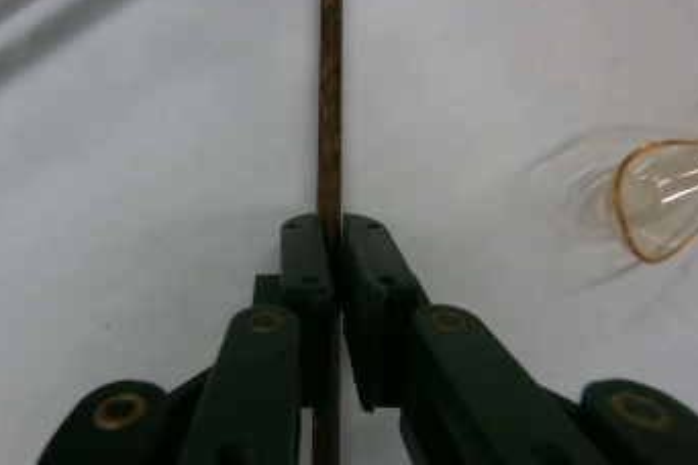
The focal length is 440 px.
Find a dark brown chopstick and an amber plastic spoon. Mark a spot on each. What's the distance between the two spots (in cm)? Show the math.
Dark brown chopstick: at (329, 98), depth ≈ 11.3 cm
Amber plastic spoon: at (668, 194), depth ≈ 11.5 cm
Offset across the image ≈ 9.2 cm
Depth offset = 11.5 − 11.3 = 0.2 cm
Straight-line distance = √(offset across the image² + depth offset²) = √(9.2² + 0.2²) = 9.2 cm
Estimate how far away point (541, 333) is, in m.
0.12
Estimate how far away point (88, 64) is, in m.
0.11
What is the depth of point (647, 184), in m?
0.12
